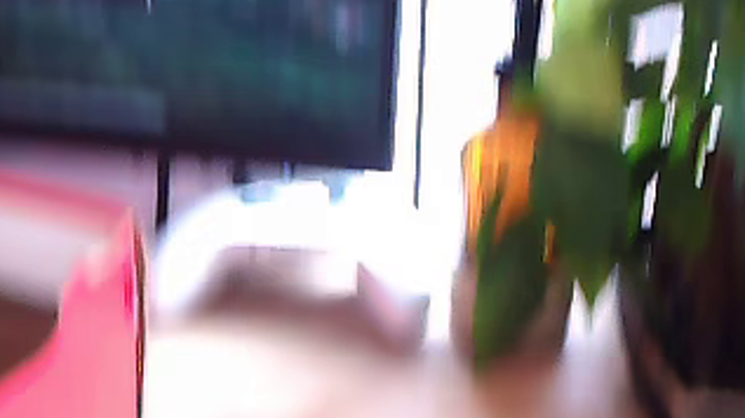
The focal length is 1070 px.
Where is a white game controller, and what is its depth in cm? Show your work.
Location: (257, 231)
Endpoints: (166, 233), (434, 269)
Size in pixels = √((434 − 166)² + (269 − 233)²) = 270 px
Physical size ≈ 14.5 cm
Distance from the camera = focal length × physical size / size in pixels = 1070 × 14.5 / 270 = 57.5 cm
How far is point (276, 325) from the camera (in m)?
0.564
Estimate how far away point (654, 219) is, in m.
0.444
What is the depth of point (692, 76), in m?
0.406
